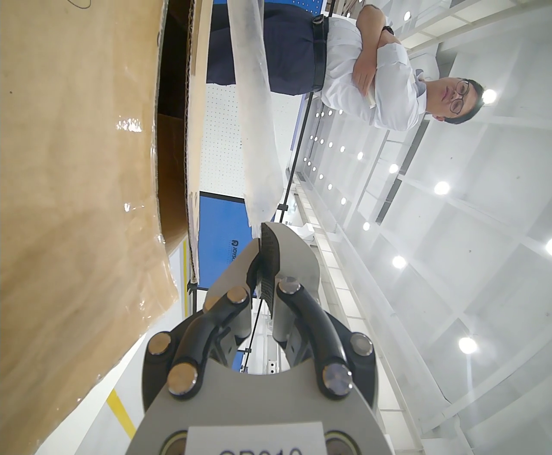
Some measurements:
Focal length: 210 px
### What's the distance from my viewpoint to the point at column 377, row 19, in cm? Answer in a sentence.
The point at column 377, row 19 is at a depth of 63.6 cm.

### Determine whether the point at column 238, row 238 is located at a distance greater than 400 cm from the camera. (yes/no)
no

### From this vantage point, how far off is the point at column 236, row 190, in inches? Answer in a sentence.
The point at column 236, row 190 sits 96.7 in from the camera.

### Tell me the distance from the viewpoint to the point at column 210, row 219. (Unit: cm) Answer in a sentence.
The distance between the lens and the point at column 210, row 219 is 262.1 cm.

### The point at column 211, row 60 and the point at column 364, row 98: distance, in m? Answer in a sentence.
The real-world distance between the point at column 211, row 60 and the point at column 364, row 98 is approximately 0.585 m.

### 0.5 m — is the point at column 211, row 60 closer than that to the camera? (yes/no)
no

